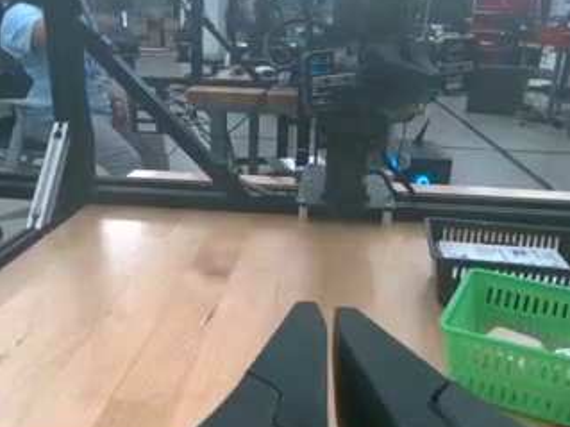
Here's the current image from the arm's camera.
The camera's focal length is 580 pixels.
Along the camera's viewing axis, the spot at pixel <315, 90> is 57 centimetres out.
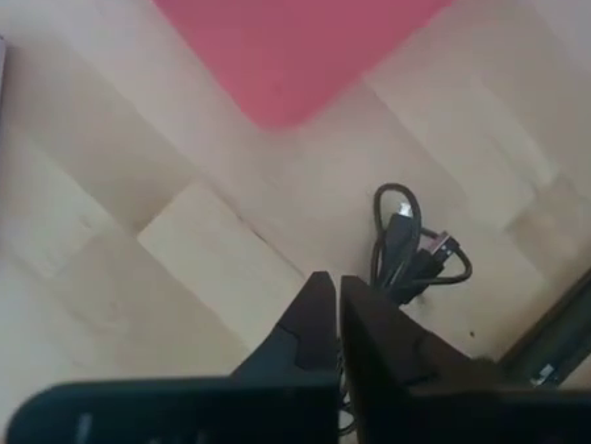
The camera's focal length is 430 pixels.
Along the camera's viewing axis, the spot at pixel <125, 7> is 21 centimetres out.
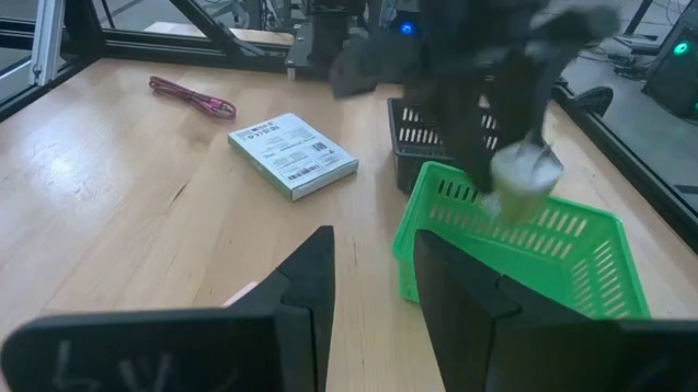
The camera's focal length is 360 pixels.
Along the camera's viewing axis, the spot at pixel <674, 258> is 32 centimetres out.
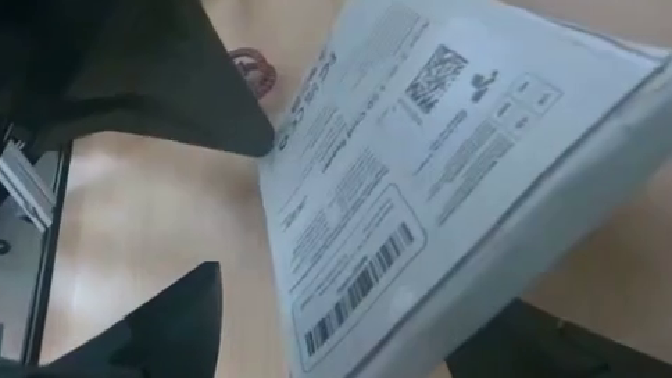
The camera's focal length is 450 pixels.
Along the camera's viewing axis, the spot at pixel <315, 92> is 15 centimetres out.
